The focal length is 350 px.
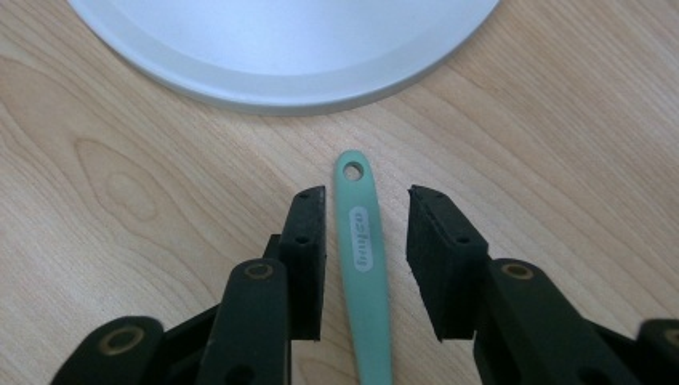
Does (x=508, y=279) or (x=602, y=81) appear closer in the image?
(x=508, y=279)

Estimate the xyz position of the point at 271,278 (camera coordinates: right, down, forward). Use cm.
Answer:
(-1.3, 1.6, 6.6)

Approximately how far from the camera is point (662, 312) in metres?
0.14

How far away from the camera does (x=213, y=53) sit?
0.13 m

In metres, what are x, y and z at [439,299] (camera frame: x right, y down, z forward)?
(0.023, 0.024, 0.078)

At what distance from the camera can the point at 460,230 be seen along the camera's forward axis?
7.7 centimetres

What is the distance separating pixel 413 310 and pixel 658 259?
105mm

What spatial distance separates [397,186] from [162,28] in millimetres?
111

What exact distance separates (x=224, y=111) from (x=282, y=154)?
0.03 meters

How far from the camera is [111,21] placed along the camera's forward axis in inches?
5.23

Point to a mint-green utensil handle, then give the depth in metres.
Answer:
(364, 265), 0.132 metres

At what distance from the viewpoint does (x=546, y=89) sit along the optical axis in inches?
5.81

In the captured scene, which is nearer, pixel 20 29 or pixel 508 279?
pixel 508 279

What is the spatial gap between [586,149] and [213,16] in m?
0.16

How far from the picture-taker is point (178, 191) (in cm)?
13.9

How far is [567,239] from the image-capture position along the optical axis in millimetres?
144

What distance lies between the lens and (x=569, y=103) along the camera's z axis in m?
0.15
